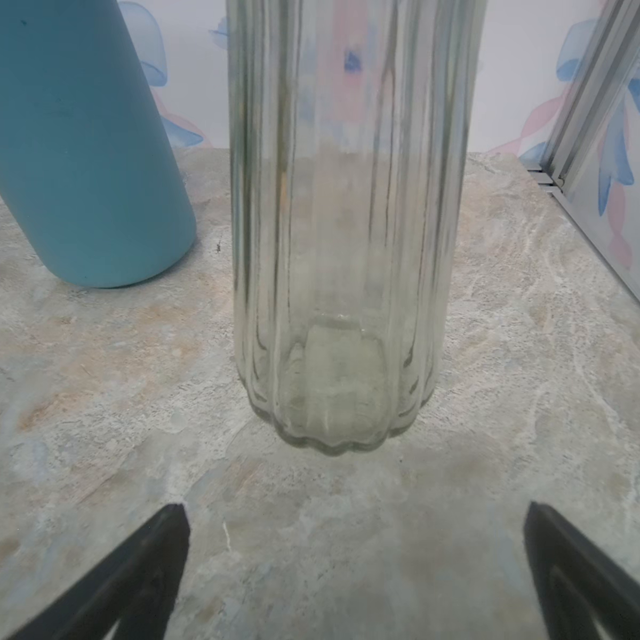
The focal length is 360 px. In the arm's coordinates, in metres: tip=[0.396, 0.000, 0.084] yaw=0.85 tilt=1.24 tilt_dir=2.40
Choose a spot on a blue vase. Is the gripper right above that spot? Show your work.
Blue vase: pixel (33, 72)
Going straight down, the gripper lands at: (341, 584)
Gap right in the picture ≈ -0.142 m
Gap up in the picture ≈ 0.156 m
Picture right, in the arm's axes = (cos(yaw), sin(yaw)) = (cos(0.85), sin(0.85)) = (0.660, 0.751)
Picture up, in the arm's axes = (-sin(yaw), cos(yaw)) = (-0.751, 0.660)
Move = gap right × picture right + gap up × picture up = -0.142 × (0.660, 0.751) + 0.156 × (-0.751, 0.660) = (-0.211, -0.004) m
Goal = tip + move = (0.396, 0.000) + (-0.211, -0.004) = (0.185, -0.004) m
Length of the move = √((-0.211)² + (-0.004)²) = 0.211 m
Lined up (within 0.02 m)? 0.211 ≥ 0.02, so no
